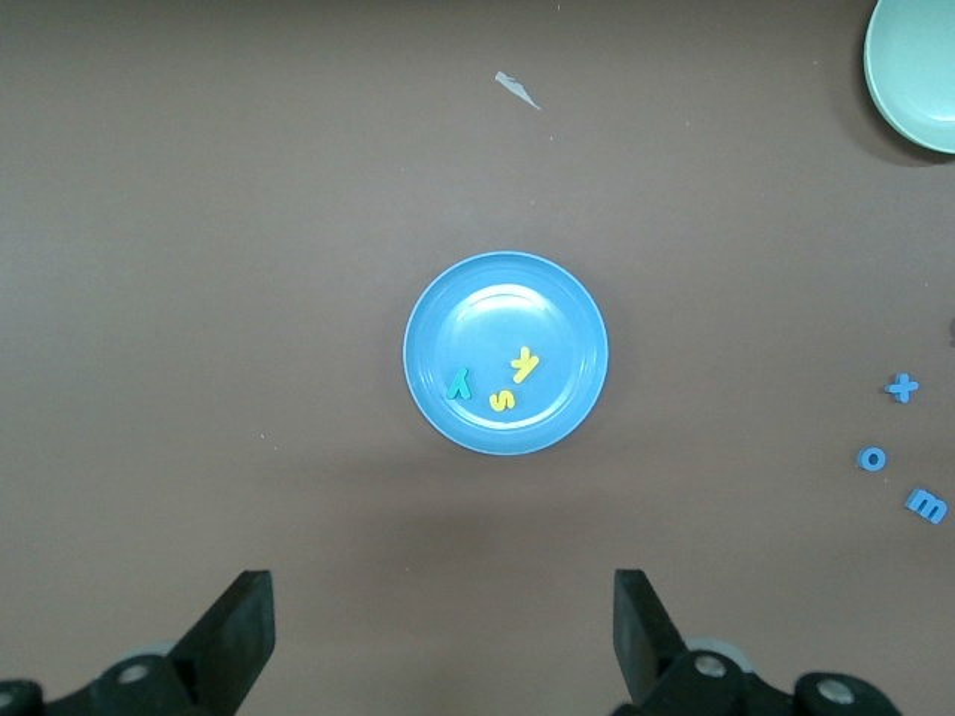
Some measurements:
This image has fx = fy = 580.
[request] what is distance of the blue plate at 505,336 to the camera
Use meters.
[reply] 0.577 meters.
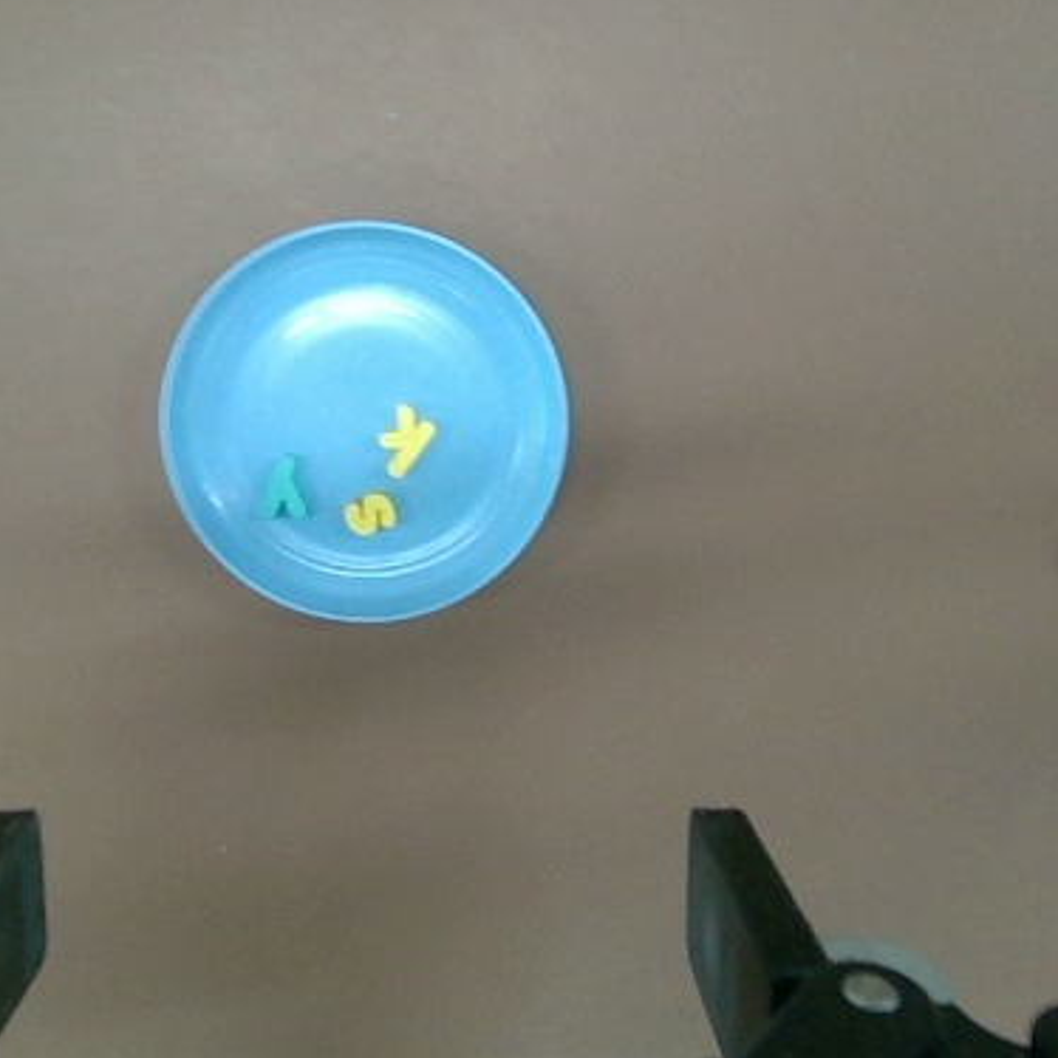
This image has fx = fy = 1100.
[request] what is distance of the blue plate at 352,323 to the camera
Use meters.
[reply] 0.547 meters.
